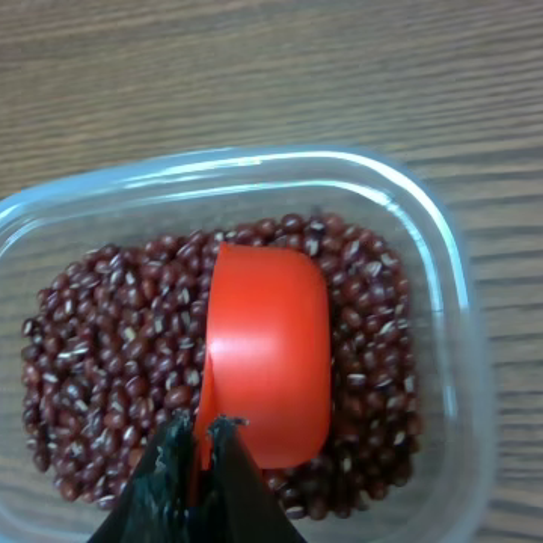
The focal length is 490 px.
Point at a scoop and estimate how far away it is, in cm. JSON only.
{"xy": [266, 386], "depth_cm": 11.6}
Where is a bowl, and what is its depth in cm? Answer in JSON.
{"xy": [208, 189], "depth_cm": 14.8}
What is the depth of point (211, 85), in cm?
23.1
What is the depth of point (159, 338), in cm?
16.4
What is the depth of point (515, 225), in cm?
18.3
